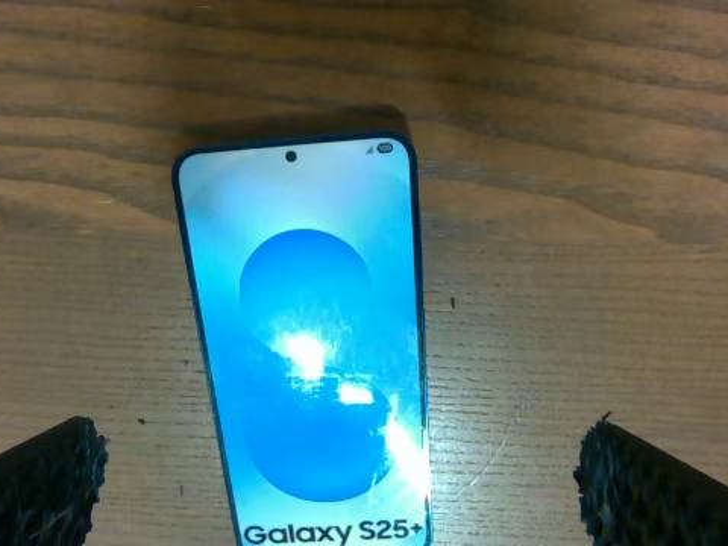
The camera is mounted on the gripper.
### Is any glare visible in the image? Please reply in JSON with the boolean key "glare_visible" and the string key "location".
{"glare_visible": true, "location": "on the glossy blue surface in the lower central part of the image"}

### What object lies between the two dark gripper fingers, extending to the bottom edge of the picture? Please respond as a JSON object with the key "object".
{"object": "smartphone"}

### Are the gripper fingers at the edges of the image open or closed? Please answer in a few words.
They are open.

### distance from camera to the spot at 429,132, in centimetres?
Its depth is about 16.0 cm.

